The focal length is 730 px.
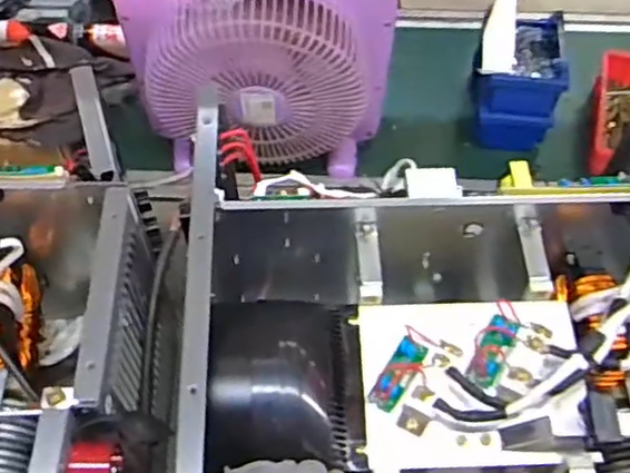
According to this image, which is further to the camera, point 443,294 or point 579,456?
point 443,294

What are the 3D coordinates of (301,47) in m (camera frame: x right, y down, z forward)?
(-0.015, -0.201, 0.796)

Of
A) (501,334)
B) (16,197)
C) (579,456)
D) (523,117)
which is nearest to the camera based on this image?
(579,456)

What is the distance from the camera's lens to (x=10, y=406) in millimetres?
636

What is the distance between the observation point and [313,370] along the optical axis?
651 mm

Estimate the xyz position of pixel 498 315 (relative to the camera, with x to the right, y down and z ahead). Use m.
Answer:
(0.168, 0.073, 0.663)

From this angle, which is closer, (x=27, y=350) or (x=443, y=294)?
(x=27, y=350)

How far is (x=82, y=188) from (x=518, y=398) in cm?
42.7

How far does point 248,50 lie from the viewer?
0.831 meters

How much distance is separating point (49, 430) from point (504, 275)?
0.525m

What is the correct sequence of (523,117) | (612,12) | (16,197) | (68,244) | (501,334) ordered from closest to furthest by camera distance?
(501,334) < (16,197) < (68,244) < (523,117) < (612,12)

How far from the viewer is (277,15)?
2.592 feet

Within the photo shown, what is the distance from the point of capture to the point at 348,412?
24.08 inches

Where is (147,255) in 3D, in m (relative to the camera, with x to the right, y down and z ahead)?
(-0.162, 0.019, 0.705)

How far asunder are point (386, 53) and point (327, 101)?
0.100 m

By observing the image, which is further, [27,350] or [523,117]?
[523,117]

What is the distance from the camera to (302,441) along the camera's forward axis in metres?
0.605

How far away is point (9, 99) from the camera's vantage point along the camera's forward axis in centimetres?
94.7

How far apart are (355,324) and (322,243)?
150 millimetres

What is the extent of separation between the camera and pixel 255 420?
58.4cm

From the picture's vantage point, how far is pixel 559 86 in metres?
0.966

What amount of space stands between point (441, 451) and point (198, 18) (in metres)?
0.523

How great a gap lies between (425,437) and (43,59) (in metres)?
0.760
